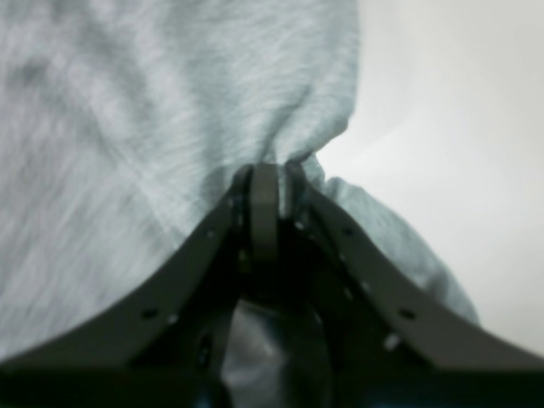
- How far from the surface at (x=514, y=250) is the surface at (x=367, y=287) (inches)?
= 3.1
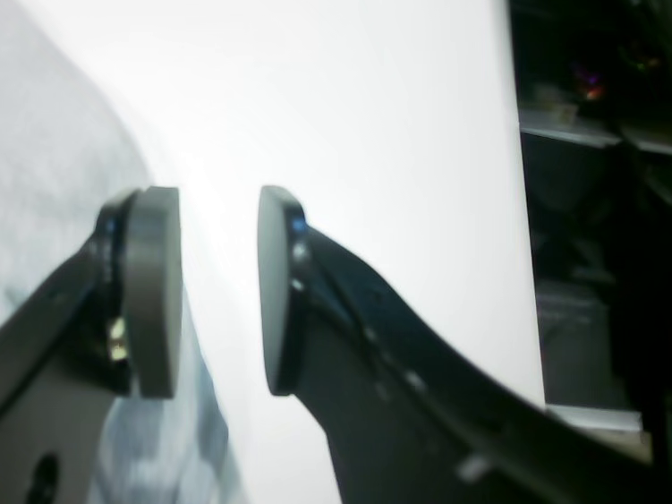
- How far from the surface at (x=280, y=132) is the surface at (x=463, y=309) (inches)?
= 6.2
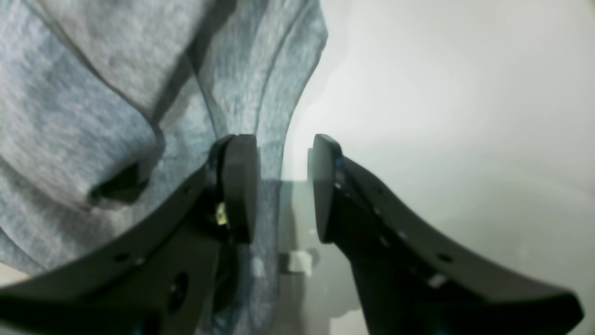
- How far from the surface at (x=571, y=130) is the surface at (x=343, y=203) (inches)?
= 6.2
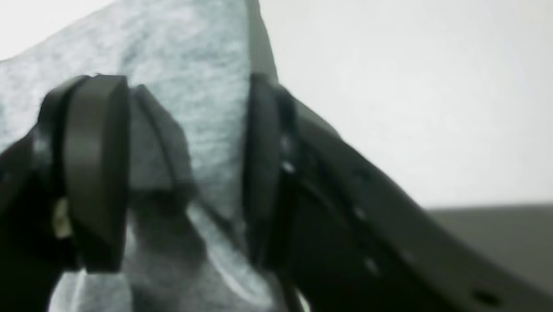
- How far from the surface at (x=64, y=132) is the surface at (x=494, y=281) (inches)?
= 2.8
